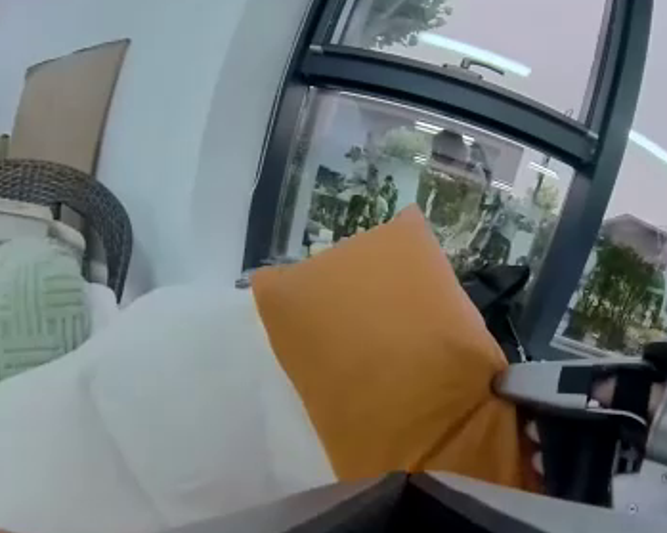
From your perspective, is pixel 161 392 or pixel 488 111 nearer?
pixel 161 392

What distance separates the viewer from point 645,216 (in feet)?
2.13

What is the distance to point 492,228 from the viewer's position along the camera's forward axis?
0.83 metres

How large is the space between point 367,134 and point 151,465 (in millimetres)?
940

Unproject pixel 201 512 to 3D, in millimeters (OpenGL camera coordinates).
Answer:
(-186, -291, -278)

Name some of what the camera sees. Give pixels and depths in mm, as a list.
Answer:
- backrest (161,405): 312 mm

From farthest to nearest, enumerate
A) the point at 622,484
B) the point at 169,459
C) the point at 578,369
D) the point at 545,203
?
1. the point at 545,203
2. the point at 169,459
3. the point at 578,369
4. the point at 622,484

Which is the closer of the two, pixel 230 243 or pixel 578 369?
pixel 578 369

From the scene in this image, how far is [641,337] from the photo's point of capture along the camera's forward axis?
699 millimetres

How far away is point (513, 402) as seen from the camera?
15.4 centimetres

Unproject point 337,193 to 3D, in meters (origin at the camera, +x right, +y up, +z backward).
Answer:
(0.009, 0.237, -0.964)

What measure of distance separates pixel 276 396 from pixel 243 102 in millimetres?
656

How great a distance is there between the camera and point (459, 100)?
721 mm

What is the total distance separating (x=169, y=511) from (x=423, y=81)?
103.0 cm

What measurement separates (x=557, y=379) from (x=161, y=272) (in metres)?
0.76

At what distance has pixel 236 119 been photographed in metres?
0.68

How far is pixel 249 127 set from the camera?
28.91 inches

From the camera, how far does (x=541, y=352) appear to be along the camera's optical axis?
0.71 m
